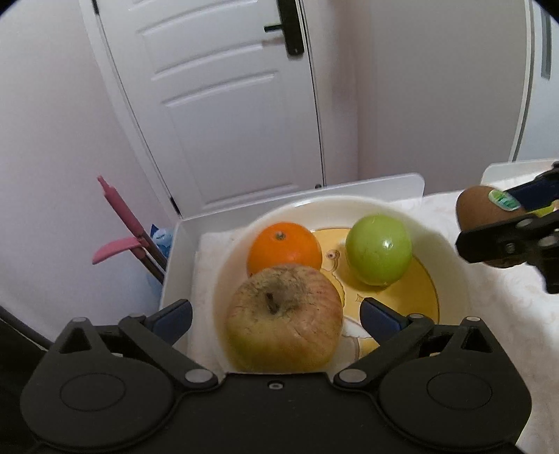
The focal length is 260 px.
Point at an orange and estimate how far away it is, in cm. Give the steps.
Location: (284, 246)
Endpoints: (249, 250), (319, 244)
Apparent size = √((319 − 249)² + (250 − 244)²) = 70 px
Physical size ≈ 5.4 cm
Distance = focal length × physical size ÷ apparent size = 260 × 5.4 ÷ 70 = 20.1 cm
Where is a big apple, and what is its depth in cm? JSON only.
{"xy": [284, 323], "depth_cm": 12.7}
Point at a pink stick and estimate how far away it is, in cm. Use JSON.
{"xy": [122, 215], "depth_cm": 33.8}
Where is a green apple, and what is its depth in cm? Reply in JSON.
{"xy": [379, 249], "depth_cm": 17.4}
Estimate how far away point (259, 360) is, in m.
0.13
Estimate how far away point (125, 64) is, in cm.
71.9
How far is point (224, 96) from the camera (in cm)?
91.0
